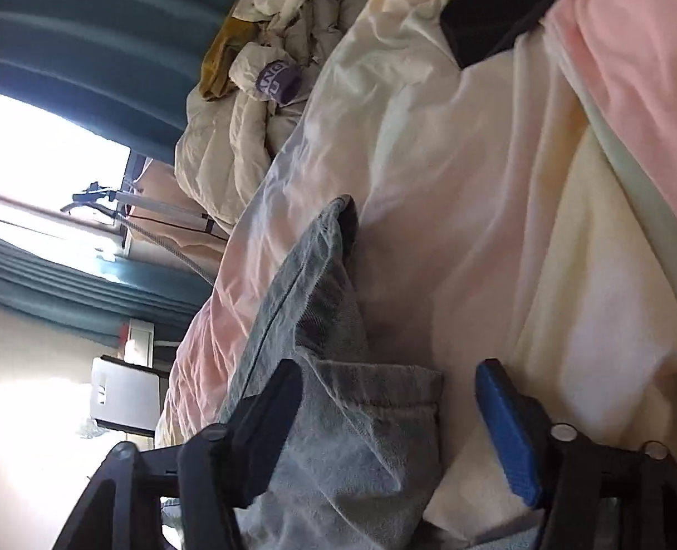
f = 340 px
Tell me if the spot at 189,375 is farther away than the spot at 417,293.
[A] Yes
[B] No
A
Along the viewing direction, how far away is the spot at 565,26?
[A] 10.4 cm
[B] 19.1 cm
A
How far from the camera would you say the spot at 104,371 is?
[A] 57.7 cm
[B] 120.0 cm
B
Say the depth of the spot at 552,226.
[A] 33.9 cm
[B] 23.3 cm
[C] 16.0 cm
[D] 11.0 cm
D
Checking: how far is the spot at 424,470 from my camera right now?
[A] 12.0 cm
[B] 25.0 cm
A
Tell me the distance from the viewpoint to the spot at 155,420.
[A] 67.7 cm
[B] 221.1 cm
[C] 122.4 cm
C
